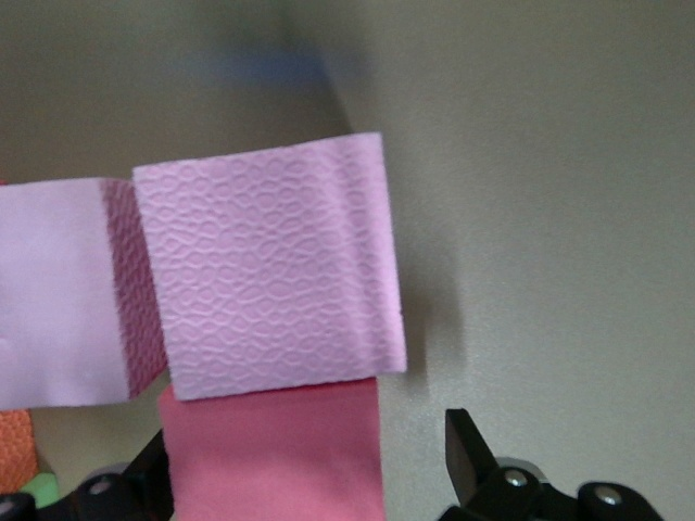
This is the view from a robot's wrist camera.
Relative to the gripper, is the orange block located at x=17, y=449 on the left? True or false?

True

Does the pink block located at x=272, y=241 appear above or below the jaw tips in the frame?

In the frame, the pink block located at x=272, y=241 is above the jaw tips.

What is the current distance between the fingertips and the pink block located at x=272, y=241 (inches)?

My estimate: 3.6 in.

